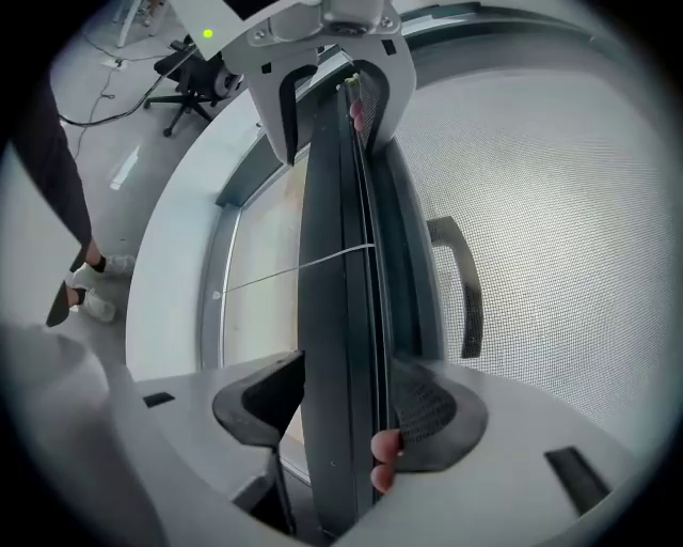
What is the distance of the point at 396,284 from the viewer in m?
0.103

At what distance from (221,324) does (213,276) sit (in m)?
0.180

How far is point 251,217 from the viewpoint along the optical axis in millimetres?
527

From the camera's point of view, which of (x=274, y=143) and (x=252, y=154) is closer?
(x=274, y=143)

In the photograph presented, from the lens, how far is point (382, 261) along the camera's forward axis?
0.351 ft

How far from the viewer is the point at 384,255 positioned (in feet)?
0.357

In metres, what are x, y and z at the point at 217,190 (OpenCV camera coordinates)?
(-0.524, -0.340, 0.524)

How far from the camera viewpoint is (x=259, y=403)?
0.051 metres

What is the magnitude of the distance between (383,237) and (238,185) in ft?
2.072

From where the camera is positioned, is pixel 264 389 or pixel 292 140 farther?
pixel 292 140

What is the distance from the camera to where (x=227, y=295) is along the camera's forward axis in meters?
0.510

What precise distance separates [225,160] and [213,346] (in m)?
0.763

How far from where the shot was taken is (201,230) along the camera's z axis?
0.498 m

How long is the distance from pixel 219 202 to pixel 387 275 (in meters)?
0.734

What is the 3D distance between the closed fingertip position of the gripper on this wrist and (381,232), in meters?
0.089

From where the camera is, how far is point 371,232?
0.111 meters

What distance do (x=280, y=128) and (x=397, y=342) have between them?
0.584ft

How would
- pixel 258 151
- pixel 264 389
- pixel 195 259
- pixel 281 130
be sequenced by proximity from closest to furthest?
pixel 264 389
pixel 281 130
pixel 258 151
pixel 195 259

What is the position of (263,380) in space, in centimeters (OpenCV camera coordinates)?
(-3.4, 4.5, 5.6)

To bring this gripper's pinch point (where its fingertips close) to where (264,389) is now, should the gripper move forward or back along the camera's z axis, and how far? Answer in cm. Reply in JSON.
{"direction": "back", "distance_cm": 5.1}

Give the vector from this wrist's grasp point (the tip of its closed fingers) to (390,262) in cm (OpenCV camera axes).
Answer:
(3.8, -6.0, 0.0)

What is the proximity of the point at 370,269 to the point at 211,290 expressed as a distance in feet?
2.113

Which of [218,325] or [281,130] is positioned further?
[218,325]

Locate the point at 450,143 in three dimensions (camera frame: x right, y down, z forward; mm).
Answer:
(132, -159, 145)

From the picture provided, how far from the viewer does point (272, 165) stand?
449 mm

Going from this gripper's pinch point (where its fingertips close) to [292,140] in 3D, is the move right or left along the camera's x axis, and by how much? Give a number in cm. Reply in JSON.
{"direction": "left", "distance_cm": 3.6}

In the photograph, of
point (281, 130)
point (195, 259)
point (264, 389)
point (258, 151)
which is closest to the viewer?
point (264, 389)
